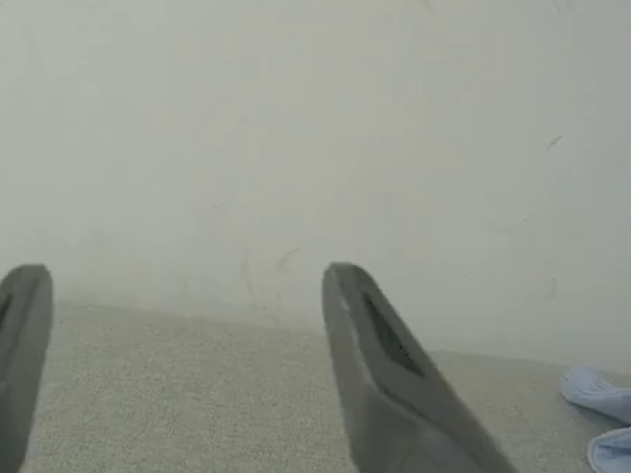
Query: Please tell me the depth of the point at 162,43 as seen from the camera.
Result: Its depth is about 21.4 inches.
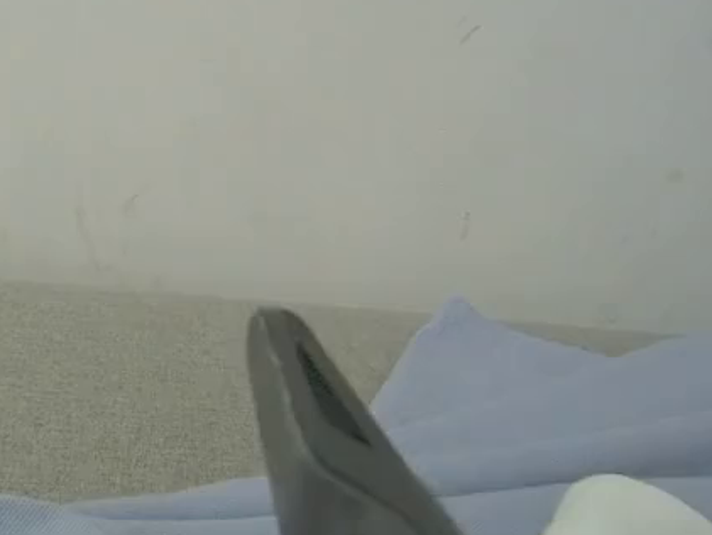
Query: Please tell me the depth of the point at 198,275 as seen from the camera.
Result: Its depth is about 23.5 inches.
